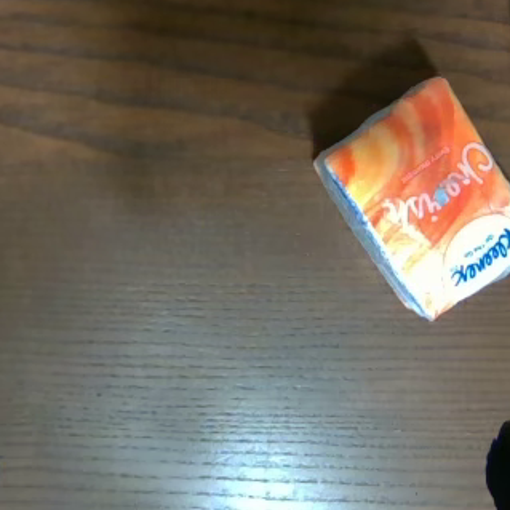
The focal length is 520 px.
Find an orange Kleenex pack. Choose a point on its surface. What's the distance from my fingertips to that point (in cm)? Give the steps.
Where the fingertips would meet: at (236, 448), depth: about 9.5 cm
Orange Kleenex pack: at (440, 221), depth: about 18.1 cm
Forward = object depth - fingertip depth = 18.1 - 9.5 = 8.6 cm
Right of the fingertips: about 7.0 cm
Down from the fingertips: about -4.9 cm
Total distance = sqrt(forward^2 + right^2 + down^2) = sqrt(8.6^2 + 7.0^2 + (-4.9)^2) = 12.1 cm
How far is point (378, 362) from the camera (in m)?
0.220
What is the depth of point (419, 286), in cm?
18.7
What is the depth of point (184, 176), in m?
0.208
